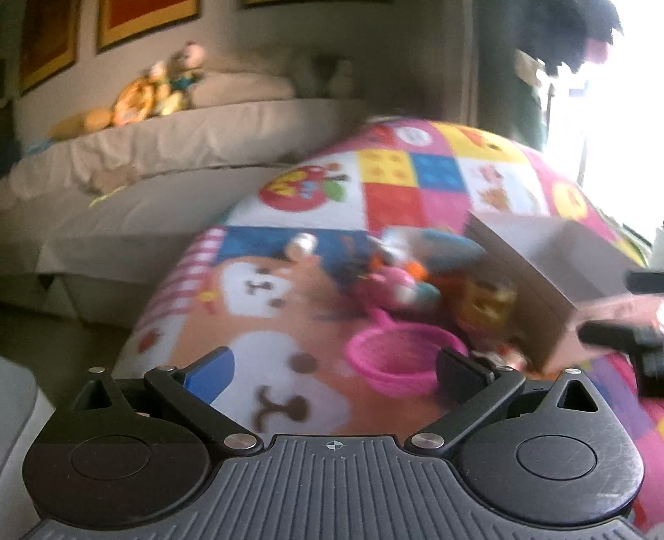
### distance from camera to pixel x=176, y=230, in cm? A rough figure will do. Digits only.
72

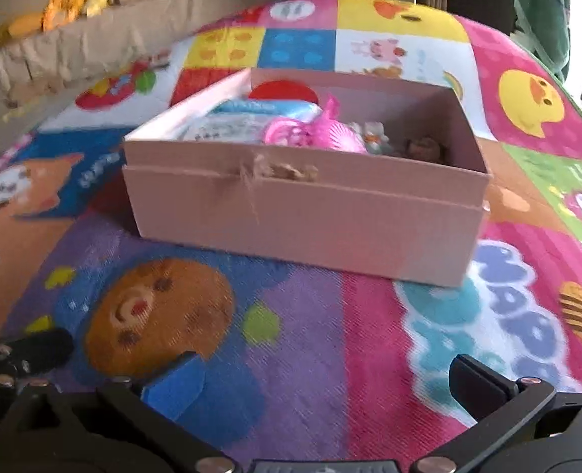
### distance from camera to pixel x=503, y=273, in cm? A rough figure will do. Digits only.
19

